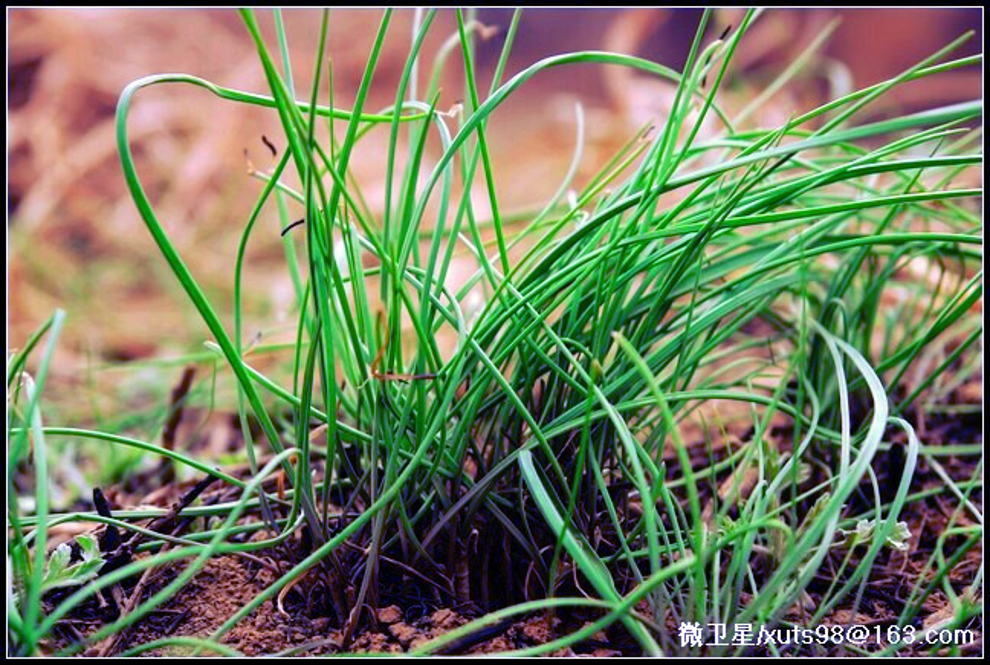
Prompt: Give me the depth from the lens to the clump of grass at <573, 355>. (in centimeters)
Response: 43.1 cm

